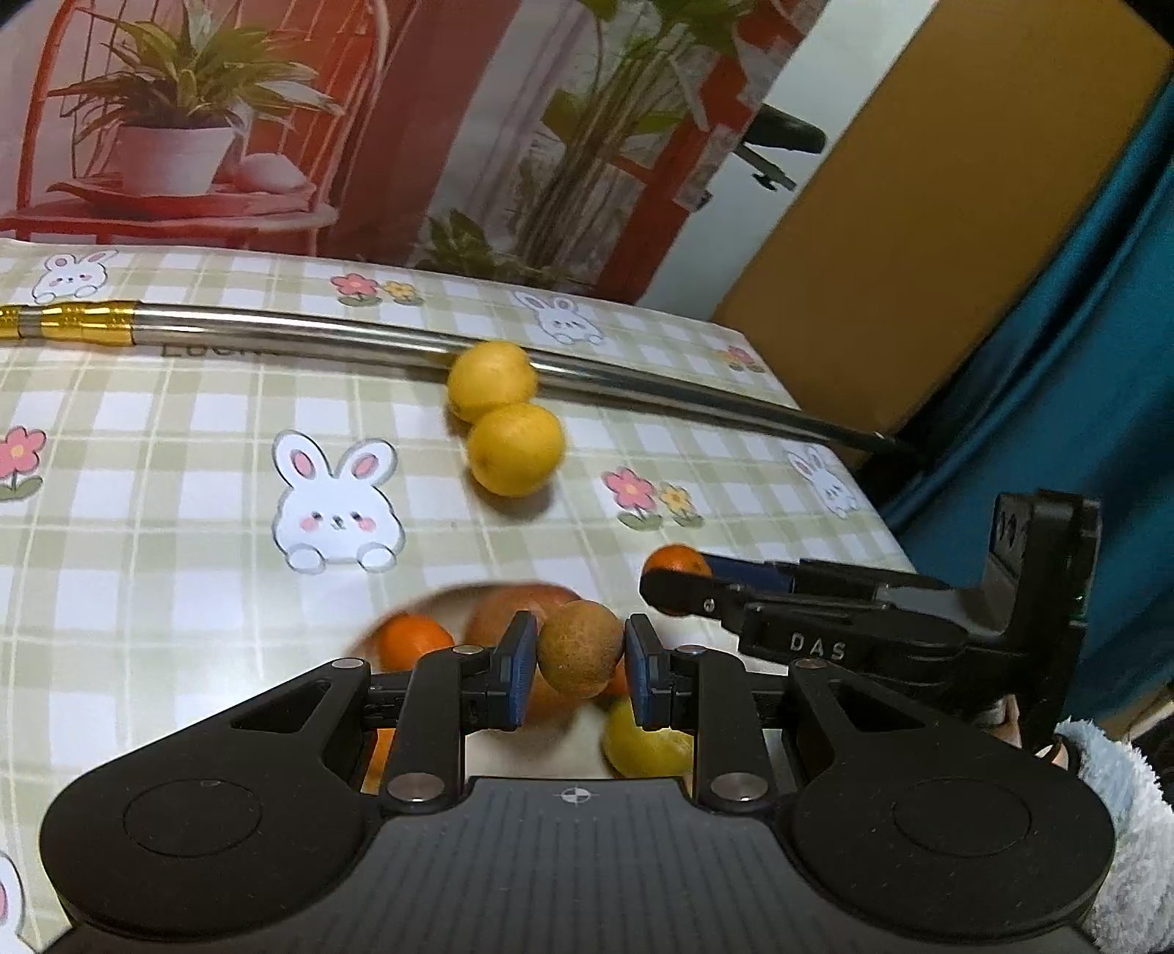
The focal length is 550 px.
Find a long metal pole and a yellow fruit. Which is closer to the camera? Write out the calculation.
Long metal pole: at (621, 382), depth ≈ 42.2 cm
Yellow fruit: at (515, 445), depth ≈ 29.5 cm
Comparison: 29.5 < 42.2
Answer: yellow fruit
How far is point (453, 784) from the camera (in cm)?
6.2
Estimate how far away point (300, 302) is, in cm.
35.3
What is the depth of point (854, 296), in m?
0.597
